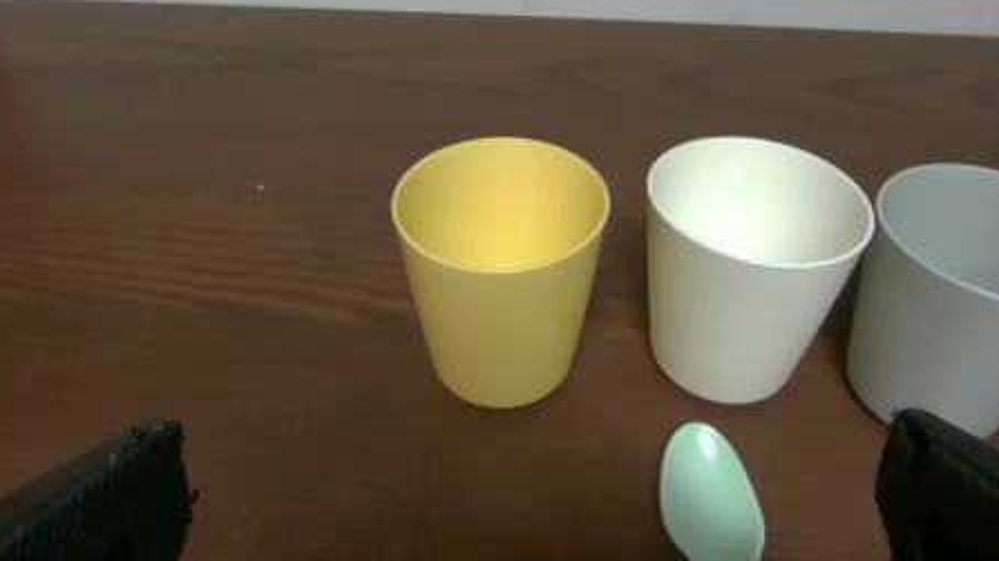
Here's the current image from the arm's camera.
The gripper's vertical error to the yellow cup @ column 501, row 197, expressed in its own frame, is 5.7 cm down.
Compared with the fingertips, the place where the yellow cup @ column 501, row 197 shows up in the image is higher.
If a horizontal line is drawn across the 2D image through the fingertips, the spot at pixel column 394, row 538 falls below it.
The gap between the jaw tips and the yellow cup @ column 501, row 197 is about 20.0 cm.
